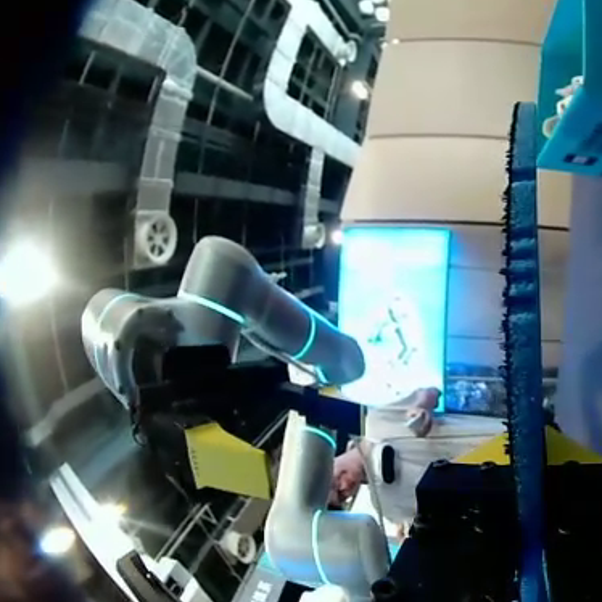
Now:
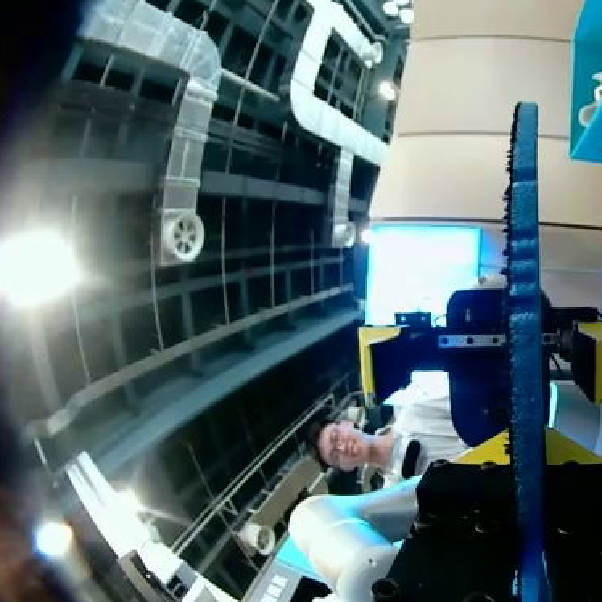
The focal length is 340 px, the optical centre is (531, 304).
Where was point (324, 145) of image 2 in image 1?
[295, 145]
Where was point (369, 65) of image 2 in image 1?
[342, 63]
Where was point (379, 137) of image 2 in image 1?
[350, 137]
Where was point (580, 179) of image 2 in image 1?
[545, 185]
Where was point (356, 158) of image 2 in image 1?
[327, 158]
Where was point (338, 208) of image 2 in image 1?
[309, 209]
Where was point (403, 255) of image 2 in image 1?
[375, 257]
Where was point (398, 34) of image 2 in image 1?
[372, 33]
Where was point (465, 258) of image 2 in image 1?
[435, 259]
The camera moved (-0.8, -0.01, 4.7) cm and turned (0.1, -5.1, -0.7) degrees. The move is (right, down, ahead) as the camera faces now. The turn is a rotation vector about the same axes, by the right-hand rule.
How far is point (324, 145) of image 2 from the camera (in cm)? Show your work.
Match in image 1: (295, 145)
Lens distortion: too large to triangulate
Estimated depth ≈ 441.4 cm
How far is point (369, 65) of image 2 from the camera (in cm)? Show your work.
Match in image 1: (342, 63)
Lens distortion: too large to triangulate
Estimated depth ≈ 446.8 cm
